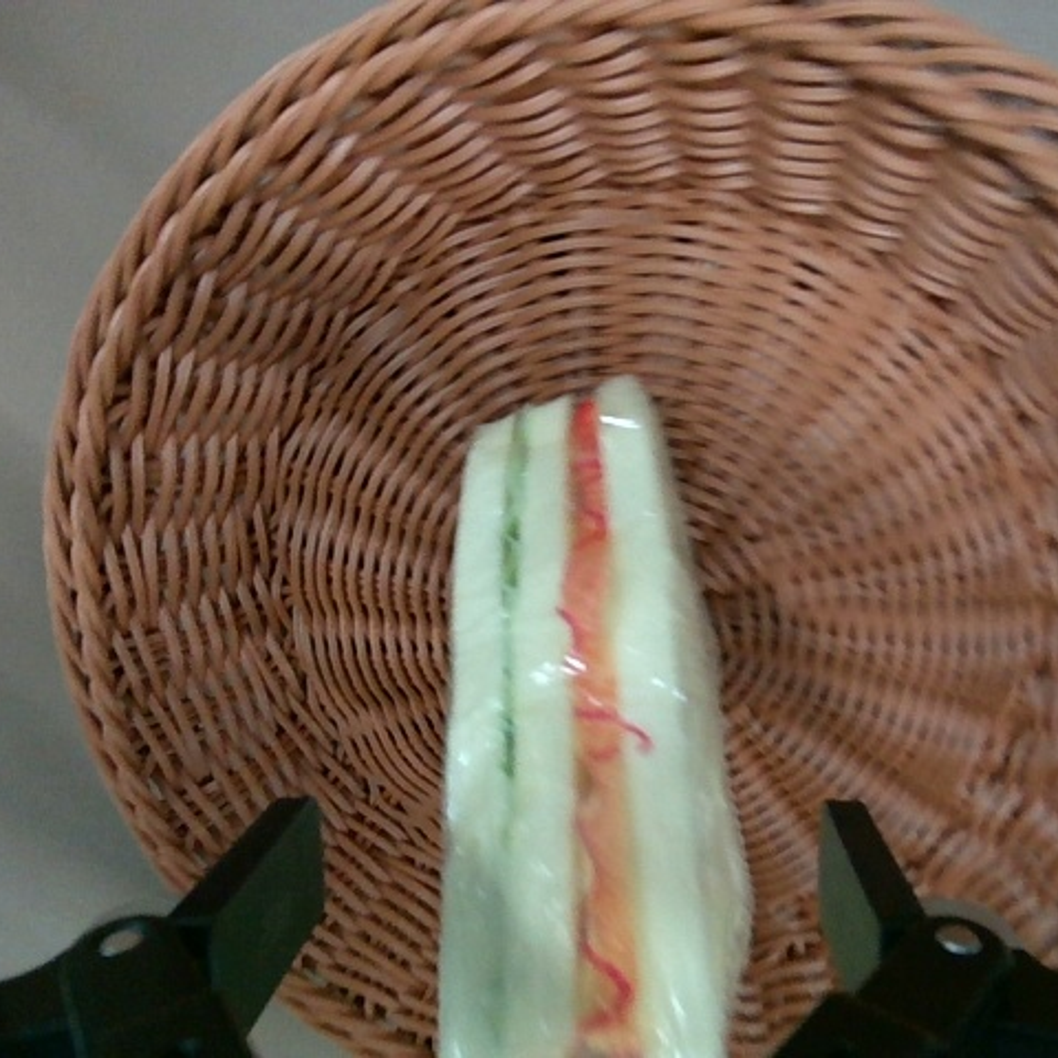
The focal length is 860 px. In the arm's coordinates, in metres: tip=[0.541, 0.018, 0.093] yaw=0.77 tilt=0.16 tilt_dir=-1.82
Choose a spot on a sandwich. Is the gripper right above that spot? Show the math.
Sandwich: at (585, 750)
Spot straight below the gripper: (577, 814)
Error right in the picture ≈ 0.002 m
Error up in the picture ≈ 0.012 m
Picture right, in the arm's axes = (cos(yaw), sin(yaw)) = (cos(0.77), sin(0.77)) = (0.718, 0.696)
Picture up, in the arm's axes = (-sin(yaw), cos(yaw)) = (-0.696, 0.718)
Move = error right × picture right + error up × picture up = 0.002 × (0.718, 0.696) + 0.012 × (-0.696, 0.718) = (-0.007, 0.010) m
New position = tip + move = (0.541, 0.018) + (-0.007, 0.010) = (0.534, 0.028) m
Length of the move = √((-0.007)² + 0.010²) = 0.012 m
Lined up (within 0.02 m)? 0.012 < 0.02, so yes
